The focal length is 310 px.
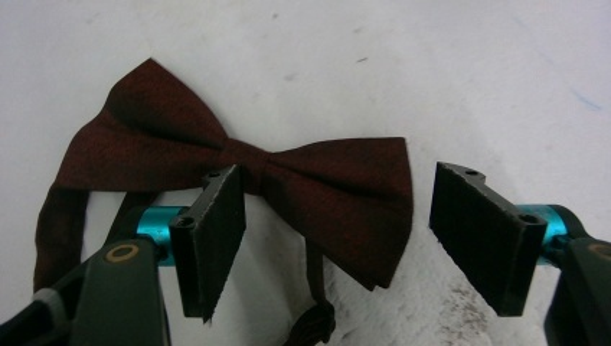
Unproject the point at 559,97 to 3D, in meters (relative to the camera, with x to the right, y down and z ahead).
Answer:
(0.110, -0.032, 0.134)

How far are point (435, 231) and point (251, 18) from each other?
0.389 feet

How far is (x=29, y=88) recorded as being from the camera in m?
0.13

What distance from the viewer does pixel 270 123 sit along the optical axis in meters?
0.13

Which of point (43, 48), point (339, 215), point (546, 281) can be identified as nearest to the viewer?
point (339, 215)

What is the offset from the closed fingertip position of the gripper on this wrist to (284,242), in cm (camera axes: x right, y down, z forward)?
(-1.7, 2.0, 0.7)

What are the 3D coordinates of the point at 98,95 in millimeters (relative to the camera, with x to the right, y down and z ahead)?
(-88, -32, 132)

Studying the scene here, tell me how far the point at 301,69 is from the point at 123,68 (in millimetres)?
78

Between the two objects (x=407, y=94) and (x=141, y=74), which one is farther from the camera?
(x=407, y=94)

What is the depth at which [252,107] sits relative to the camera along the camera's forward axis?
0.433ft

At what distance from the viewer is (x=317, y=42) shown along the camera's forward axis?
13.9 centimetres

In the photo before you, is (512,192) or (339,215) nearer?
(339,215)

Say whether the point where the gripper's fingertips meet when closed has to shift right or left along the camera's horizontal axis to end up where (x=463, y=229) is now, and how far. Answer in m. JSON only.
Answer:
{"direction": "right", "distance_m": 0.032}

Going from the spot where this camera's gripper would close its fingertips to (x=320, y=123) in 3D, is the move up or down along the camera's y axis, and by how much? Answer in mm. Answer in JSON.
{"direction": "up", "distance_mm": 27}

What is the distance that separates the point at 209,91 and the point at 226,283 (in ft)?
0.26

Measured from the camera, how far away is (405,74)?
0.446 feet

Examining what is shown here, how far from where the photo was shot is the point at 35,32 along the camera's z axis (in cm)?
13.9

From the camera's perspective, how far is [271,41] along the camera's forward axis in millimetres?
139

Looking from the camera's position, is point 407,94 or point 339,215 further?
point 407,94

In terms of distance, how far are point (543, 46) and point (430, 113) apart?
6.4cm

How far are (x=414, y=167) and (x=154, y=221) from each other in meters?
0.10

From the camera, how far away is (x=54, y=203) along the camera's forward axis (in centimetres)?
11.9

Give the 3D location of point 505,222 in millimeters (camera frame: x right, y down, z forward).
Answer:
(43, 11, 67)

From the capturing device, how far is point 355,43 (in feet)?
0.46

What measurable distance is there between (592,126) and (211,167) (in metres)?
0.16

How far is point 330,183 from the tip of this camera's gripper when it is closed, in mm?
17

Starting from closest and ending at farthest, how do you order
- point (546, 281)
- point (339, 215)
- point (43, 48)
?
point (339, 215) < point (546, 281) < point (43, 48)
